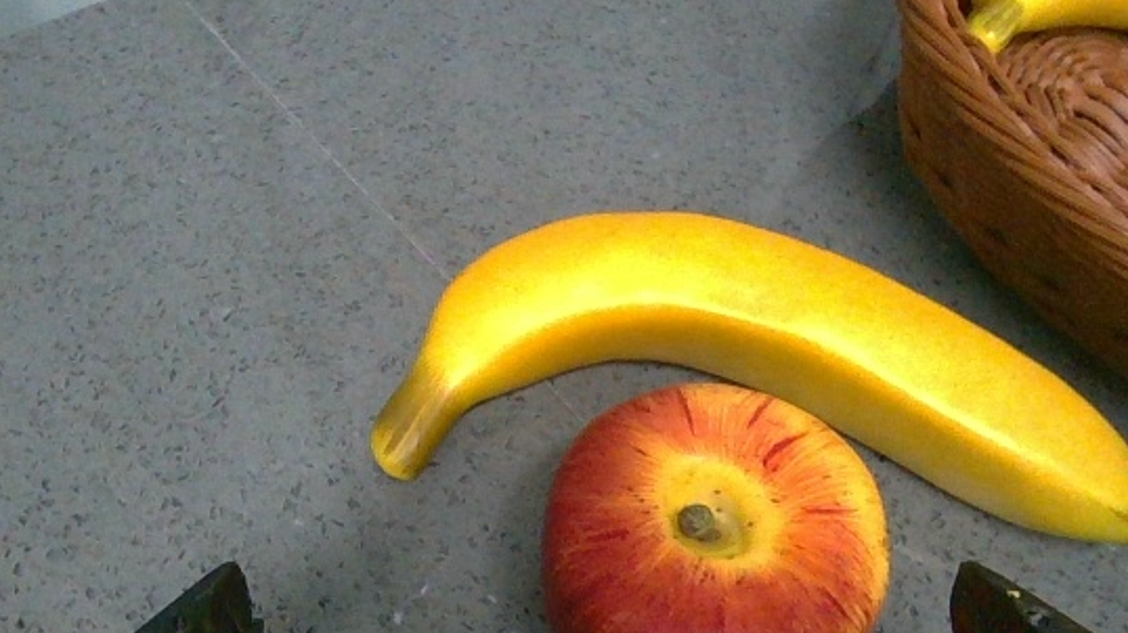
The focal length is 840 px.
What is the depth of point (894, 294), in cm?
21.5
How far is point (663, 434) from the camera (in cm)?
16.5
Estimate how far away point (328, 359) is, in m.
0.239
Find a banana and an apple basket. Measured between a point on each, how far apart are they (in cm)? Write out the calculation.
Banana: pixel (728, 298), depth ≈ 21.5 cm
Apple basket: pixel (1045, 145), depth ≈ 20.8 cm
Difference in the image plane ≈ 8.7 cm
Depth difference = 21.5 − 20.8 = 0.7 cm
Distance = √(difference in the image plane² + depth difference²) = √(8.7² + 0.7²) = 8.7 cm
